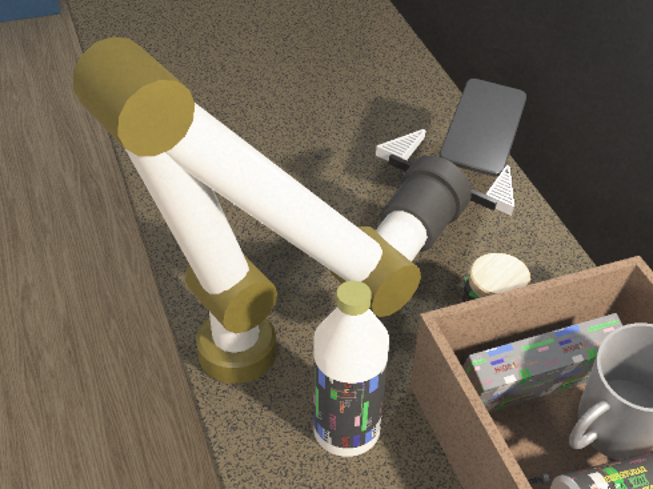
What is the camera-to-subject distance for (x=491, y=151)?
3.365ft

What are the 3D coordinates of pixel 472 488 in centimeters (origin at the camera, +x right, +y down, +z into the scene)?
(14.2, 23.7, 83.4)

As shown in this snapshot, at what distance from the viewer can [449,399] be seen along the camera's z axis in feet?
2.75

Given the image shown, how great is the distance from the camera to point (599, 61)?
51.27 inches

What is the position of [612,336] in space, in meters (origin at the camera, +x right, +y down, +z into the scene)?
(0.260, 0.083, 0.780)

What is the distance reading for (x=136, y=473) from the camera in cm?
163.4

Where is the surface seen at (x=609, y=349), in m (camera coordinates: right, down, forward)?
(0.265, 0.098, 0.804)

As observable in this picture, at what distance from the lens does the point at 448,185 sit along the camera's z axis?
0.95 meters

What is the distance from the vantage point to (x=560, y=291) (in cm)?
90.6

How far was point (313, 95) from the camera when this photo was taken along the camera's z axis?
1342mm

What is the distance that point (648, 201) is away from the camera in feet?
4.12

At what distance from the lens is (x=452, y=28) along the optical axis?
175.2 cm

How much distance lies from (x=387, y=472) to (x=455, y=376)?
0.446 ft
